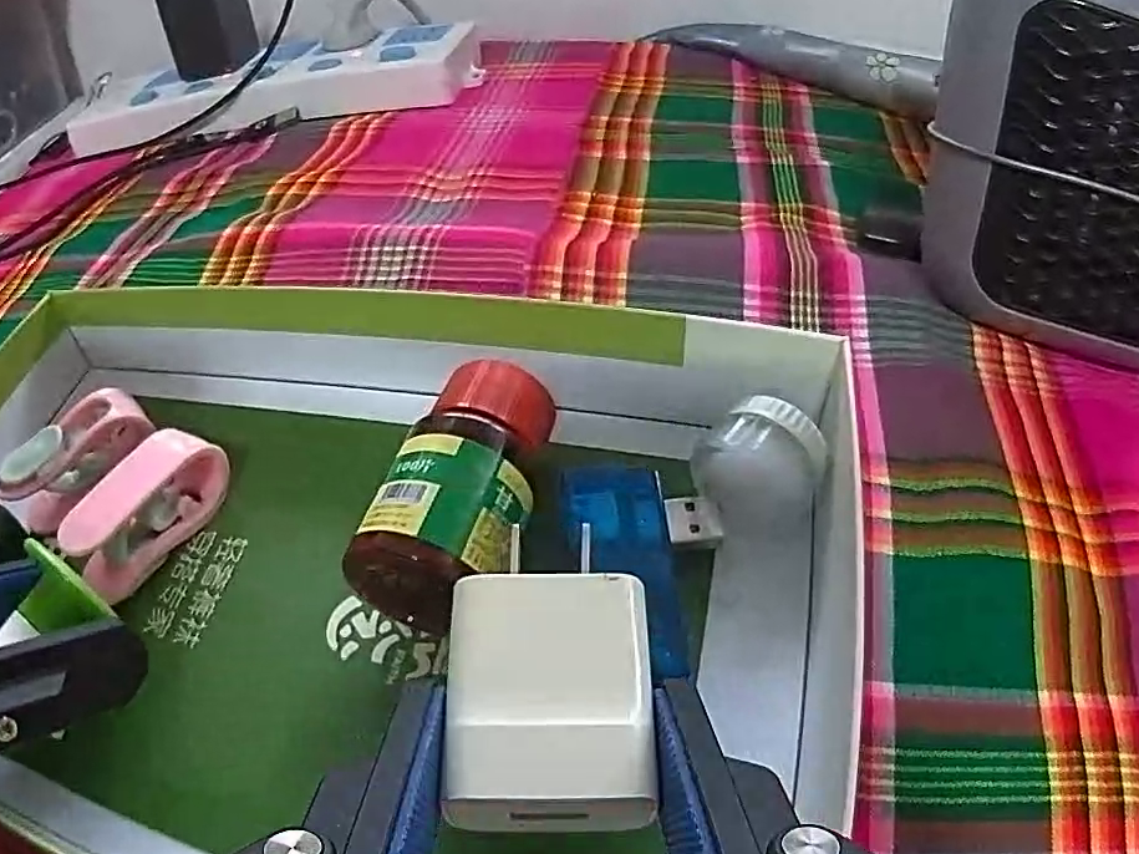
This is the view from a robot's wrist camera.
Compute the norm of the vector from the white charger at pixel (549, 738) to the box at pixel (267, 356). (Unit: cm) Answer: 14.9
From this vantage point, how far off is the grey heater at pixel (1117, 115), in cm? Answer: 14.0
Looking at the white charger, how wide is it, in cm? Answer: 3.1
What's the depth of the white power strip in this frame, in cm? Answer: 33.1
